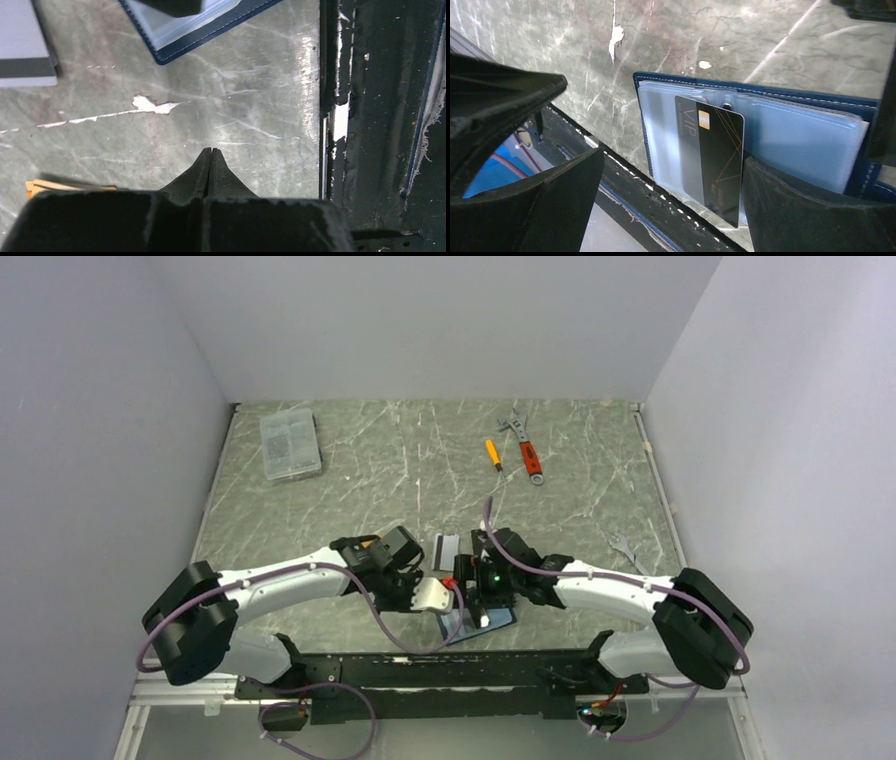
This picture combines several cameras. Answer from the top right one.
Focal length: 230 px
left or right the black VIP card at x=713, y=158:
right
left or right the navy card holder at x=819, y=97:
right
